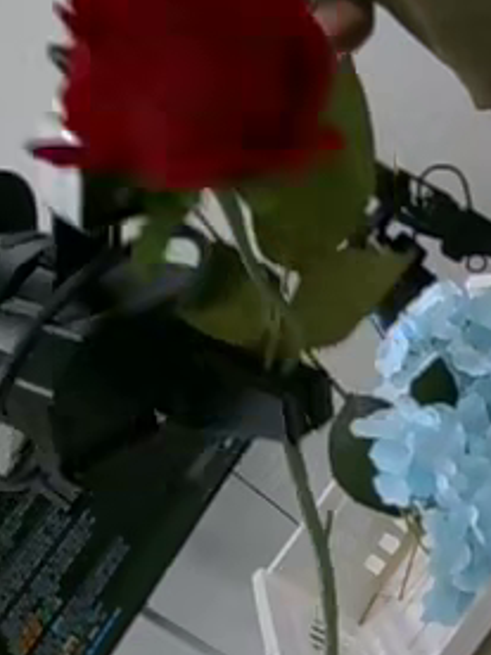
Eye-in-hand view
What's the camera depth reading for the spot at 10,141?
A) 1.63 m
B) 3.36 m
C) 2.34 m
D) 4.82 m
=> C
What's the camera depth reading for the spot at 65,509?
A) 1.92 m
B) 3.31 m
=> A
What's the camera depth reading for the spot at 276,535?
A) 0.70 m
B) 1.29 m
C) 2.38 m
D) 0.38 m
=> C
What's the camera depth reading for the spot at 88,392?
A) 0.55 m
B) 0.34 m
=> B
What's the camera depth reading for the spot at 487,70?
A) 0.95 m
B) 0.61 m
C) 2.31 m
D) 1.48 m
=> D
